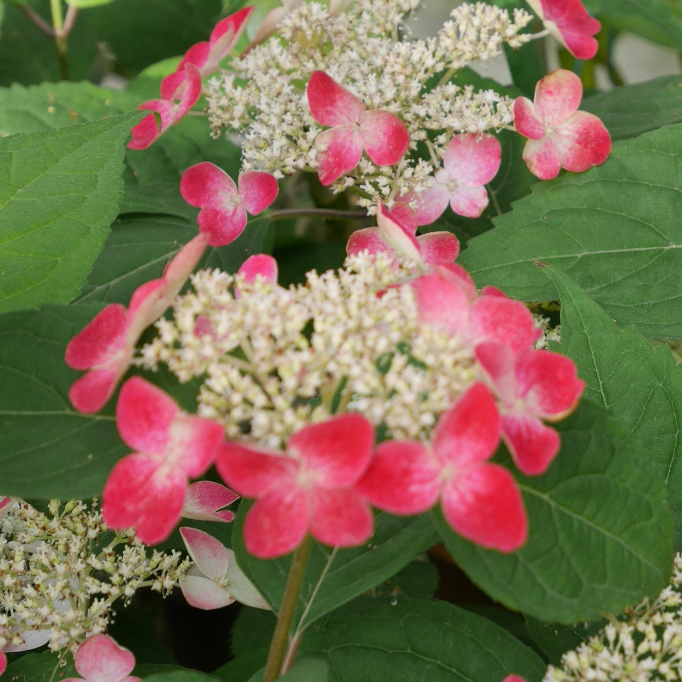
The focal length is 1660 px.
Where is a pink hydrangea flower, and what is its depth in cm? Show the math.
Position in the image: (124, 331)
Edge pixels: (70, 398), (200, 238)
Apparent size = √((200 - 70)² + (398 - 238)²) = 206 px
Actual size ≈ 4.1 cm
Depth = focal length × actual size / apparent size = 1660 × 4.1 / 206 = 33.0 cm
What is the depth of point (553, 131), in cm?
42.8
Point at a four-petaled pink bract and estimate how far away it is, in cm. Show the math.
Position in the image: (156, 461)
Edge pixels: (140, 540), (168, 397)
Apparent size = √((168 - 140)² + (540 - 397)²) = 146 px
Actual size ≈ 2.8 cm
Depth = focal length × actual size / apparent size = 1660 × 2.8 / 146 = 31.8 cm
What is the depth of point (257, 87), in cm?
41.7
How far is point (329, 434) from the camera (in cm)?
30.1
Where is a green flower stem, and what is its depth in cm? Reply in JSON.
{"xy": [286, 613], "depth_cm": 34.4}
